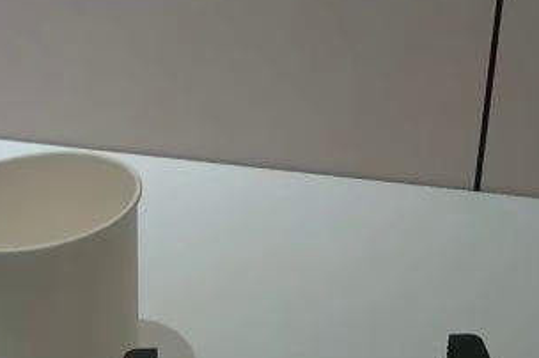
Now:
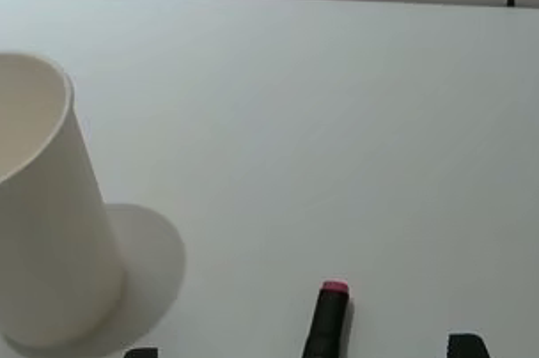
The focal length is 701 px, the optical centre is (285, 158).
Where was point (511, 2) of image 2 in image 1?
[477, 187]
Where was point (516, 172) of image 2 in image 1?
[492, 312]
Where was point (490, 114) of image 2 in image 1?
[466, 267]
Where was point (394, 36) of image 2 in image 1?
[379, 205]
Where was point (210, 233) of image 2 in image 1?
[218, 344]
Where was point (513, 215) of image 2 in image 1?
[492, 344]
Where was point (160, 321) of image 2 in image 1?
out of view
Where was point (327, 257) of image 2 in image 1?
out of view
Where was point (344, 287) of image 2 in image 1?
out of view
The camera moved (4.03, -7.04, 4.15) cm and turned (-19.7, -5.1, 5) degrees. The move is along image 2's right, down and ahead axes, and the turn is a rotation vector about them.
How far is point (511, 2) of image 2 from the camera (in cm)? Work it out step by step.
In image 1: (477, 187)
Lens distortion: small
Corrected for the turn = (477, 187) rotated by (19.7, 5.1, -5) degrees = (549, -85)
Shift in y = -85 - 2 = -87 px
Pixels from centre = -85 - 158 = -243 px
Depth = (focal length × move down - pixels from centre × move ahead) / shift = (701 × (-7.04) - (-243) × 4.15) / (-87) = (-4935.04 - (-1008.45)) / (-87) = -3926.59 / (-87) = 45.1 cm
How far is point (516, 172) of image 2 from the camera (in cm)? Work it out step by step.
In image 1: (492, 312)
Lens distortion: small
Corrected for the turn = (492, 312) rotated by (19.7, 5.1, -5) degrees = (562, 47)
Shift in y = 47 - 172 = -125 px
Pixels from centre = 47 - 158 = -111 px
Depth = (focal length × move down - pixels from centre × move ahead) / shift = (701 × (-7.04) - (-111) × 4.15) / (-125) = (-4935.04 - (-460.65)) / (-125) = -4474.39 / (-125) = 35.8 cm
